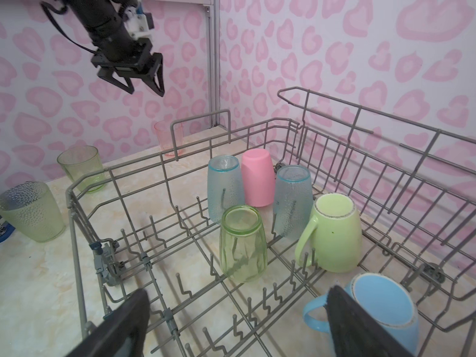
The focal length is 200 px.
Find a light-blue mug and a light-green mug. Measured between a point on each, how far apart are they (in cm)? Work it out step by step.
Light-blue mug: pixel (382, 297), depth ≈ 21.0 cm
Light-green mug: pixel (332, 230), depth ≈ 29.8 cm
Offset in the image plane ≈ 4.7 cm
Depth offset = 29.8 − 21.0 = 8.8 cm
Total distance = √(offset in the image plane² + depth offset²) = √(4.7² + 8.8²) = 10.0 cm
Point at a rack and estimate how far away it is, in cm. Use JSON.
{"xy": [117, 264], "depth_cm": 34.8}
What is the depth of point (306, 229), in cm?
31.9
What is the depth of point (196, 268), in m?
0.386
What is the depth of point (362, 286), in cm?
22.4
